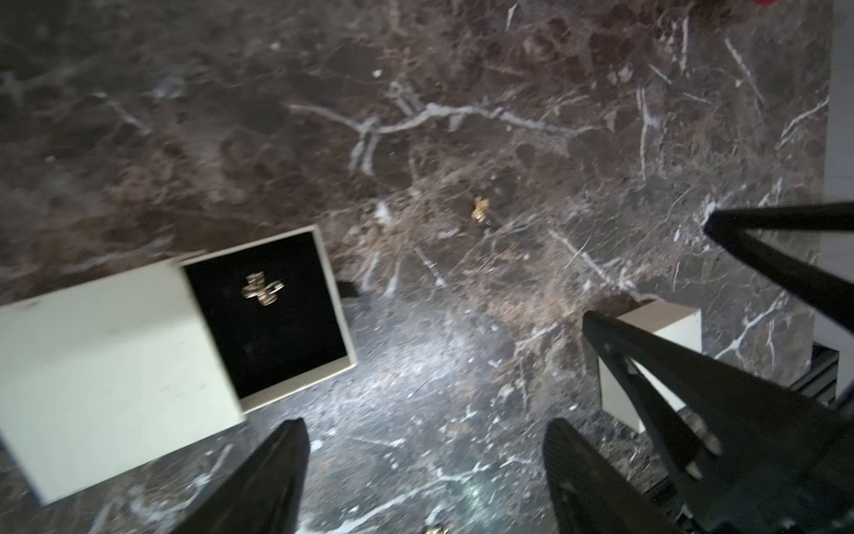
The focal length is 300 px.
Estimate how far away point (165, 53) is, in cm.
14.6
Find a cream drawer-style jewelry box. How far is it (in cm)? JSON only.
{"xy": [140, 358], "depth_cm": 12.9}
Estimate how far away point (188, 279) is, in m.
0.14
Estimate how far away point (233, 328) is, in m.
0.15
